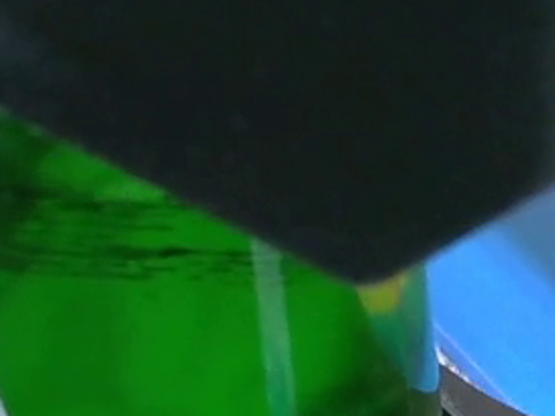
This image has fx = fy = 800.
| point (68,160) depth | 2.6 inches |
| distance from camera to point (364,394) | 3.1 inches |
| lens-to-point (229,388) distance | 2.8 inches |
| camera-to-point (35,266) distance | 2.7 inches |
